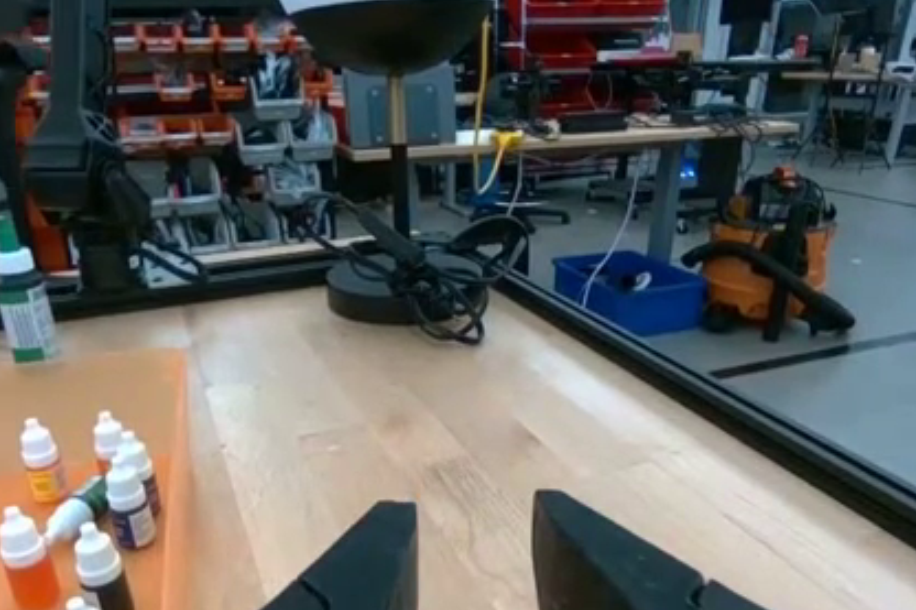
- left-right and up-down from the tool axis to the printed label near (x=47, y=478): left 0.21 m, down 0.12 m
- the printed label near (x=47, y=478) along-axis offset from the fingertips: 0.25 m
